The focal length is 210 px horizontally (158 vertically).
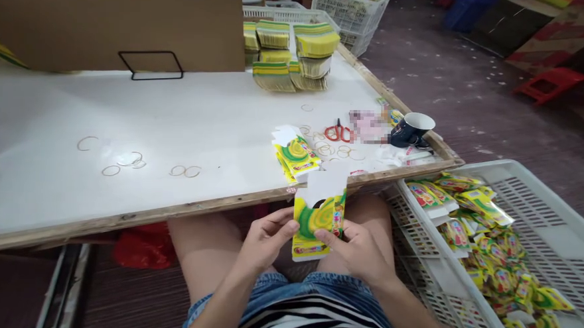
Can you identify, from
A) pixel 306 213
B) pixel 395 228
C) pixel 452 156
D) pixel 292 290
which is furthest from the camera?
pixel 395 228

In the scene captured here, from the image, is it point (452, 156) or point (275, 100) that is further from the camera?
point (275, 100)

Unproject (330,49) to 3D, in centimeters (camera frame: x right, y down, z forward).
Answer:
(9.6, -38.0, 51.7)

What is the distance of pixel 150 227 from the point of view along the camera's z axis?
86.4 cm

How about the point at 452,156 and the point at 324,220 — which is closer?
the point at 324,220

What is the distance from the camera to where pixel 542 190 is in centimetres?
59.9

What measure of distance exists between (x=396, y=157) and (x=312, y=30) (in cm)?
49.0

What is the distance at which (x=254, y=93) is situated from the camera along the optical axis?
0.65 meters

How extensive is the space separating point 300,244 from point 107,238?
1028 millimetres

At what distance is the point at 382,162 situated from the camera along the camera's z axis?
0.53 meters

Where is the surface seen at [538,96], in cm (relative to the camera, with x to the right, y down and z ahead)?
(231.8, -84.2, 194.4)

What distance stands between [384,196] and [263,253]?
487 mm

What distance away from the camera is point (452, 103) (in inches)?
71.89

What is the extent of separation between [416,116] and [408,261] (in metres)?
0.52

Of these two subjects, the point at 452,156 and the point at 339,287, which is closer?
the point at 339,287

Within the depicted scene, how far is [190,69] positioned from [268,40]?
28.0cm

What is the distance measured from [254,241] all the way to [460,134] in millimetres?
1956

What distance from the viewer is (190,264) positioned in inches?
17.07

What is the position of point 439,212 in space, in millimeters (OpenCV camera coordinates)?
(355, 155, 514)

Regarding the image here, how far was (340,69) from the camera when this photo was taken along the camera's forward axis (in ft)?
2.52

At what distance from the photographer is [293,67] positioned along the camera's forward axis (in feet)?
2.18

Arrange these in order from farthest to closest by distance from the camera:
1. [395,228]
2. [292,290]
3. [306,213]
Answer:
[395,228] → [292,290] → [306,213]

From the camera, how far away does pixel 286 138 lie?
1.625 feet
